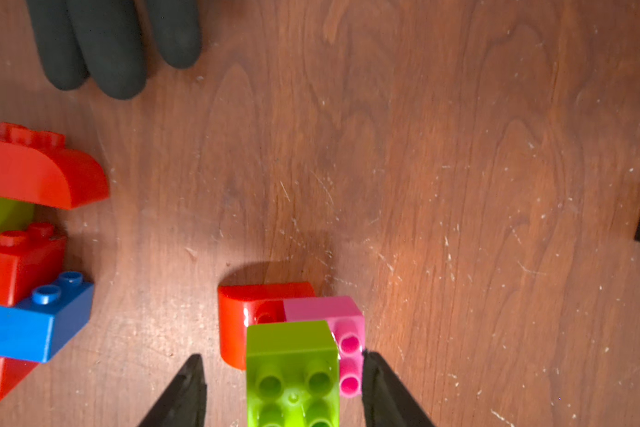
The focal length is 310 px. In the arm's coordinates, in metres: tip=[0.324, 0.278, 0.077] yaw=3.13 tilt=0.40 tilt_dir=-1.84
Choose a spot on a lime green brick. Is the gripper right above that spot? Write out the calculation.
Lime green brick: pixel (291, 385)
Where the gripper would land: (288, 370)
Offset right in the picture ≈ 0.001 m
Offset up in the picture ≈ -0.004 m
Picture right, in the arm's axes = (cos(yaw), sin(yaw)) = (cos(3.13), sin(3.13)) = (-1.000, 0.012)
Picture up, in the arm's axes = (-sin(yaw), cos(yaw)) = (-0.012, -1.000)
Move = offset right × picture right + offset up × picture up = 0.001 × (-1.000, 0.012) + (-0.004) × (-0.012, -1.000) = (-0.001, 0.004) m
New position = tip + move = (0.324, 0.278) + (-0.001, 0.004) = (0.323, 0.282) m
Distance to move = √((-0.001)² + 0.004²) = 0.004 m
Lined up (within 0.02 m)? 0.004 < 0.02, so yes
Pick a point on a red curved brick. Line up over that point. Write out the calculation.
Red curved brick: pixel (237, 321)
Where the gripper would land: (288, 370)
Offset right in the picture ≈ -0.019 m
Offset up in the picture ≈ -0.006 m (as if seen from straight overhead; perspective puts the point's pixel above the landing spot)
Picture right, in the arm's axes = (cos(yaw), sin(yaw)) = (cos(3.13), sin(3.13)) = (-1.000, 0.012)
Picture up, in the arm's axes = (-sin(yaw), cos(yaw)) = (-0.012, -1.000)
Move = offset right × picture right + offset up × picture up = -0.019 × (-1.000, 0.012) + (-0.006) × (-0.012, -1.000) = (0.019, 0.006) m
New position = tip + move = (0.324, 0.278) + (0.019, 0.006) = (0.343, 0.284) m
Distance to move = √(0.019² + 0.006²) = 0.01992 m
Already lined up (within 0.02 m)? 0.01992 < 0.02, so yes
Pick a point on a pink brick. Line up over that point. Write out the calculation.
Pink brick: pixel (345, 331)
Where the gripper would land: (288, 370)
Offset right in the picture ≈ 0.025 m
Offset up in the picture ≈ -0.001 m
Picture right, in the arm's axes = (cos(yaw), sin(yaw)) = (cos(3.13), sin(3.13)) = (-1.000, 0.012)
Picture up, in the arm's axes = (-sin(yaw), cos(yaw)) = (-0.012, -1.000)
Move = offset right × picture right + offset up × picture up = 0.025 × (-1.000, 0.012) + (-0.001) × (-0.012, -1.000) = (-0.025, 0.001) m
New position = tip + move = (0.324, 0.278) + (-0.025, 0.001) = (0.299, 0.279) m
Distance to move = √((-0.025)² + 0.001²) = 0.025 m
Already lined up (within 0.02 m)? 0.025 ≥ 0.02, so no
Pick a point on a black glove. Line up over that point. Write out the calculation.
Black glove: pixel (108, 10)
Where the gripper would land: (288, 370)
Offset right in the picture ≈ -0.068 m
Offset up in the picture ≈ 0.115 m
Picture right, in the arm's axes = (cos(yaw), sin(yaw)) = (cos(3.13), sin(3.13)) = (-1.000, 0.012)
Picture up, in the arm's axes = (-sin(yaw), cos(yaw)) = (-0.012, -1.000)
Move = offset right × picture right + offset up × picture up = -0.068 × (-1.000, 0.012) + 0.115 × (-0.012, -1.000) = (0.067, -0.116) m
New position = tip + move = (0.324, 0.278) + (0.067, -0.116) = (0.391, 0.162) m
Distance to move = √(0.067² + (-0.116)²) = 0.134 m
Already lined up (within 0.02 m)? 0.134 ≥ 0.02, so no
